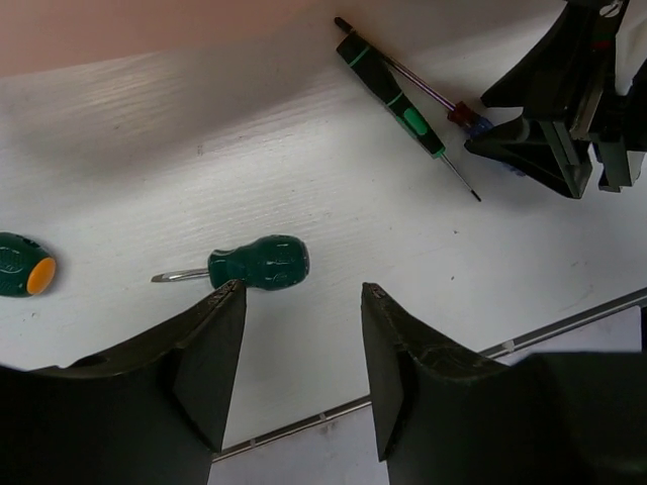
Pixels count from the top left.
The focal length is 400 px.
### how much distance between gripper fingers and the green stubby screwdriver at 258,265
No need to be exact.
9 cm.

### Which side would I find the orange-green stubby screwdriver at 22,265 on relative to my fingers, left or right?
Left.

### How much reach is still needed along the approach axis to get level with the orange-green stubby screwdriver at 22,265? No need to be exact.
4 cm.

